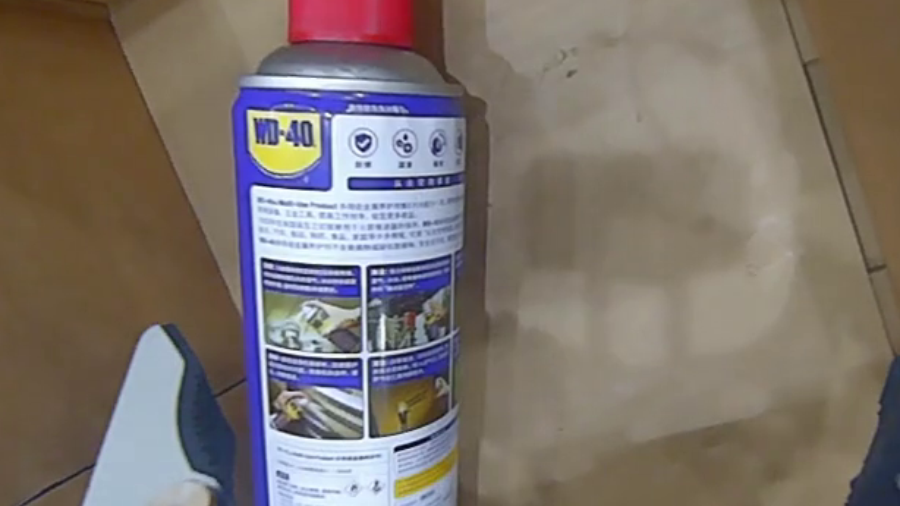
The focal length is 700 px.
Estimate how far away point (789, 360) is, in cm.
22.1
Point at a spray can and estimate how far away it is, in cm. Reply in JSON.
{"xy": [349, 129], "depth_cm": 17.3}
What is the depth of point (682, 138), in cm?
21.3
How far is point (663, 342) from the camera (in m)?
0.23
